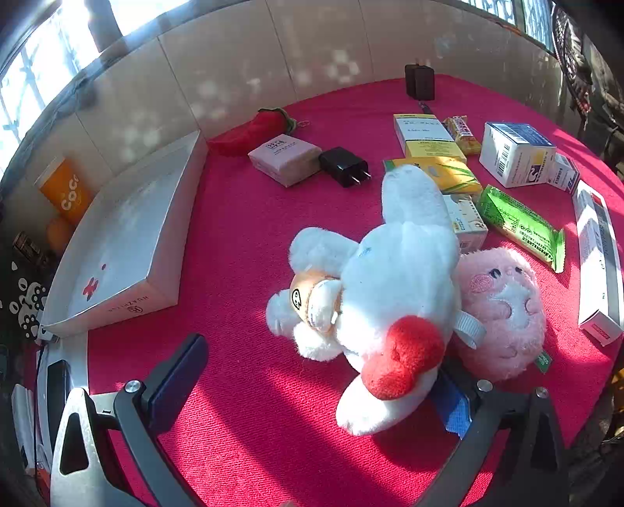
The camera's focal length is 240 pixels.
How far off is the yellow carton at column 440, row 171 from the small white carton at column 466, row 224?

around 5.2 centimeters

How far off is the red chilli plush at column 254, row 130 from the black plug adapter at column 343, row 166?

around 15.0 centimeters

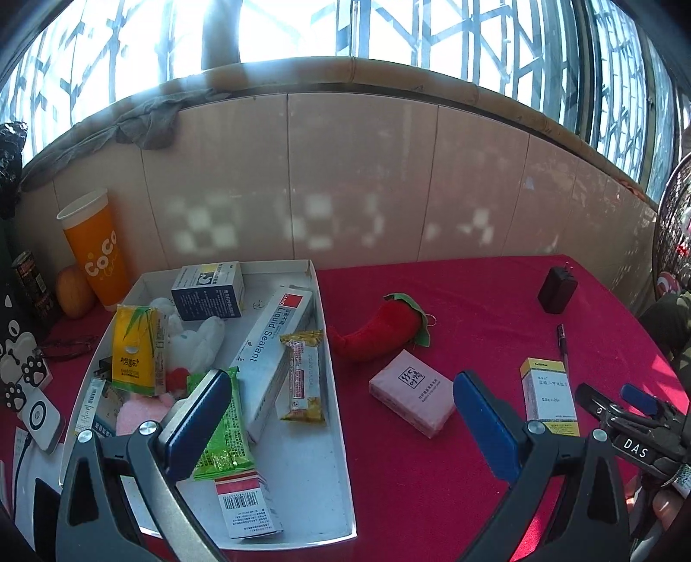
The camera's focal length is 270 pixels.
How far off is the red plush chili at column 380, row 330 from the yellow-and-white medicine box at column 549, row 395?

around 19.5 centimeters

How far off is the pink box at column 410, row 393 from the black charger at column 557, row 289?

around 28.8 centimeters

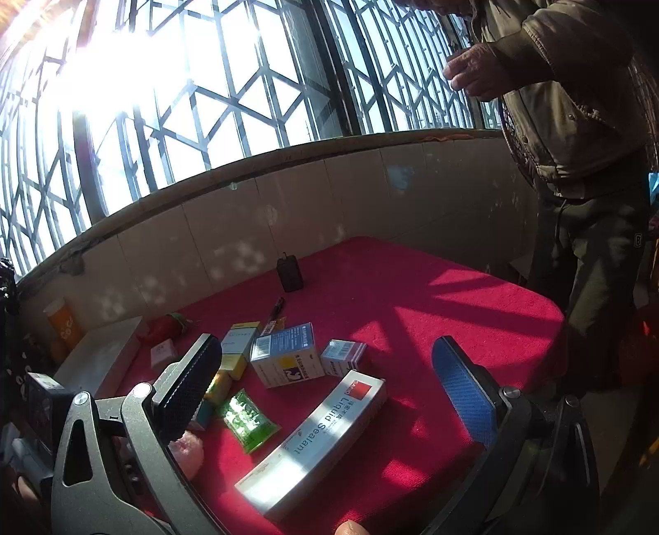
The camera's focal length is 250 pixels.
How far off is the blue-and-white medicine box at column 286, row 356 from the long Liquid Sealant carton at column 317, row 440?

around 11.6 centimeters

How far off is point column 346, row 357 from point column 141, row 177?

around 77.8 centimeters

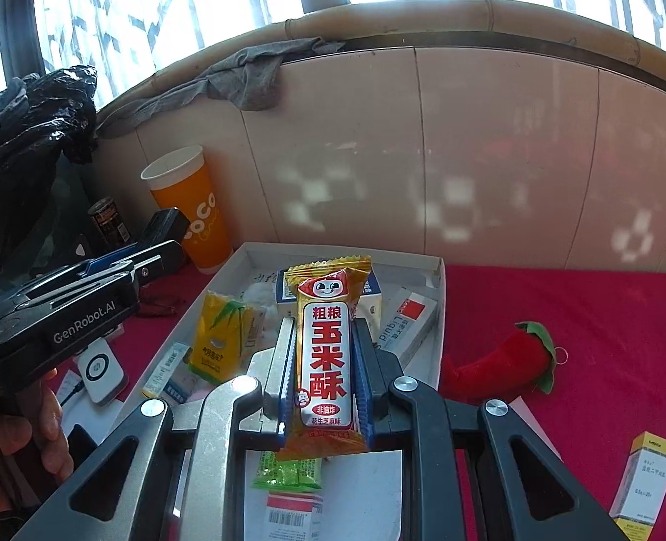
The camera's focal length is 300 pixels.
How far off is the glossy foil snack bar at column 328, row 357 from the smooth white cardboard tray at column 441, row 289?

around 21.4 centimeters

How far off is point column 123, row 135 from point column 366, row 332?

around 47.8 centimeters

